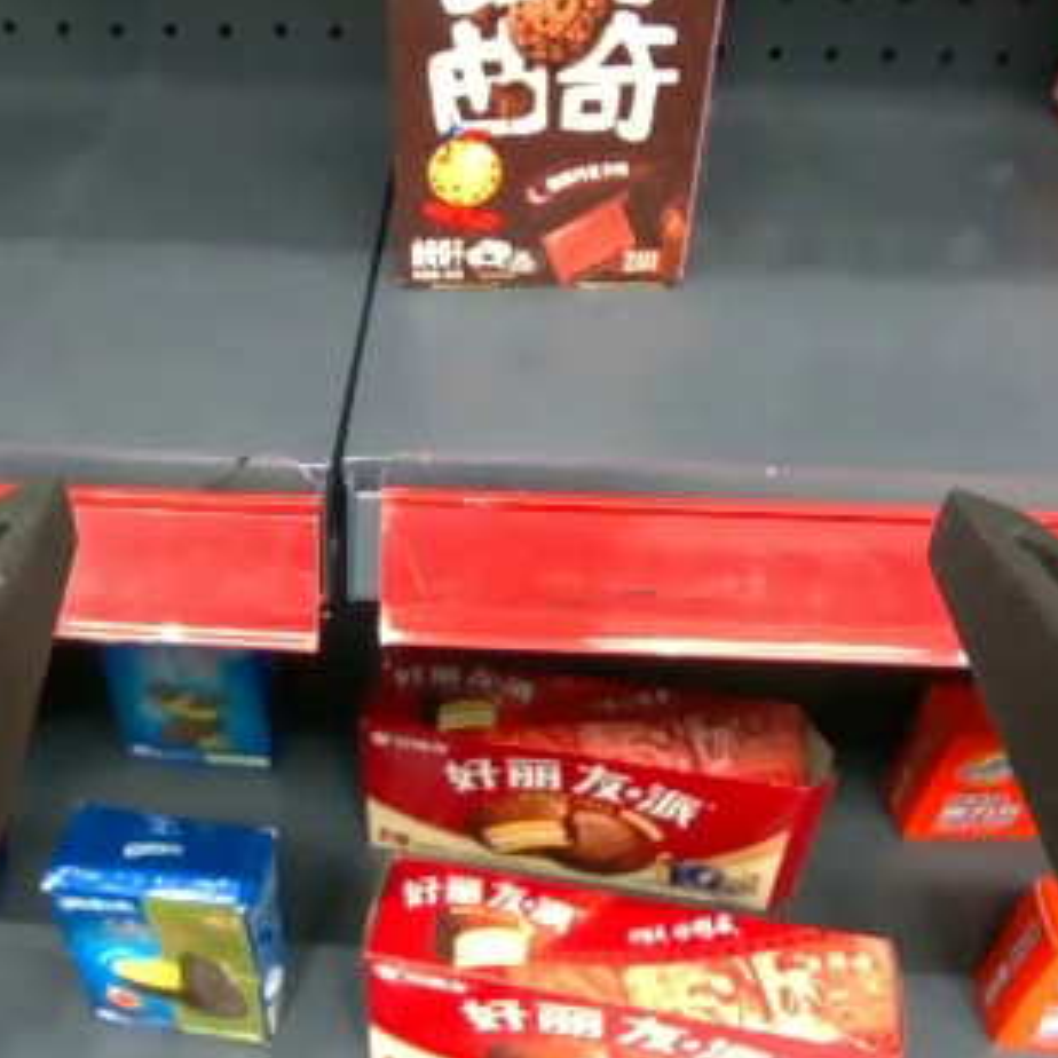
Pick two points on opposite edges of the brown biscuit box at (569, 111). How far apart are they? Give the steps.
Actual span ≈ 8.3 cm
Endpoints: (396, 111), (705, 111)
Span in pixels = 705 - 396 = 309 px
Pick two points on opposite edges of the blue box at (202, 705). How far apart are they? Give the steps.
Actual span ≈ 9.5 cm
Endpoints: (115, 705), (269, 705)
Span in pixels = 269 - 115 = 154 px
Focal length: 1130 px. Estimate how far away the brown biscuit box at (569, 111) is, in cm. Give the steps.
Distance = focal length * actual span / span in pixels = 1130 * 8.3 / 309 = 30.4 cm
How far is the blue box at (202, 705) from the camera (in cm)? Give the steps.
Distance = focal length * actual span / span in pixels = 1130 * 9.5 / 154 = 69.7 cm
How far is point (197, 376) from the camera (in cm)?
30.4
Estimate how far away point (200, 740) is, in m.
0.681
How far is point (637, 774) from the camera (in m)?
0.572
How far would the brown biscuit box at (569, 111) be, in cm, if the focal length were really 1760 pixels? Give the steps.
Distance = focal length * actual span / span in pixels = 1760 * 8.3 / 309 = 47.3 cm
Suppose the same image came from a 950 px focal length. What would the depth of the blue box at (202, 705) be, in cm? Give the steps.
Distance = focal length * actual span / span in pixels = 950 * 9.5 / 154 = 58.6 cm
